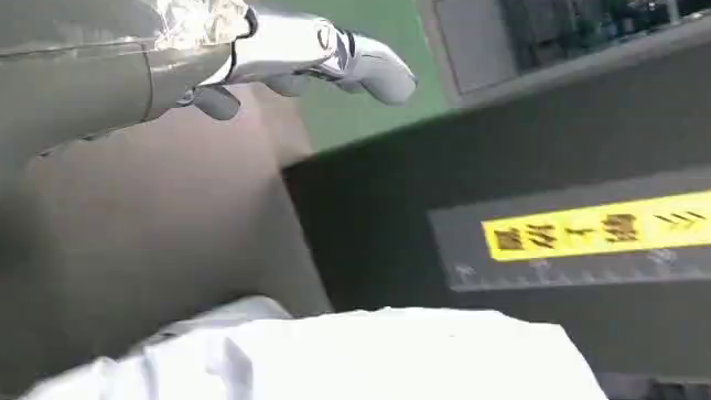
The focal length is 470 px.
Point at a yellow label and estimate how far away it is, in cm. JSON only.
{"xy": [681, 219], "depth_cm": 19.2}
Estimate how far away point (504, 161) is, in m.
0.225
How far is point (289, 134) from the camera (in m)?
0.322
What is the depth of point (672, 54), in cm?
17.7
